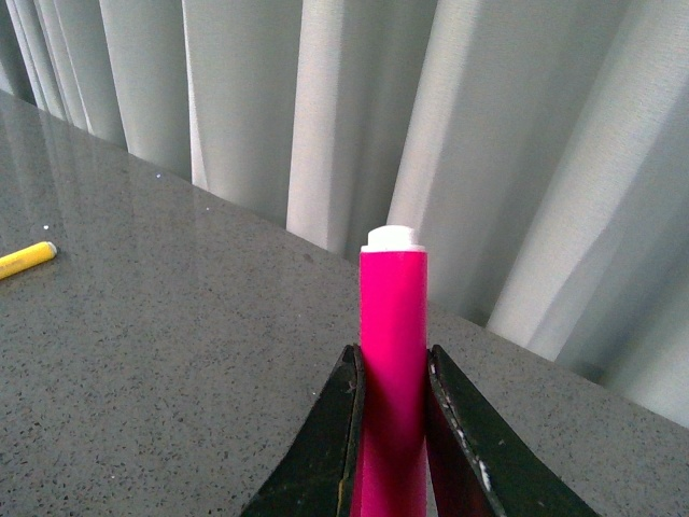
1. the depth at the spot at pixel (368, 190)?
449 mm
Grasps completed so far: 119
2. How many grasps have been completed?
119 grasps have been completed so far.
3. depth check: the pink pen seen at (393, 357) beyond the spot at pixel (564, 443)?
no
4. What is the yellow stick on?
The yellow stick is on the speckled grey surface.
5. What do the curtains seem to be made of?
Light grey fabric
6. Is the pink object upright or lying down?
The pink object is upright.
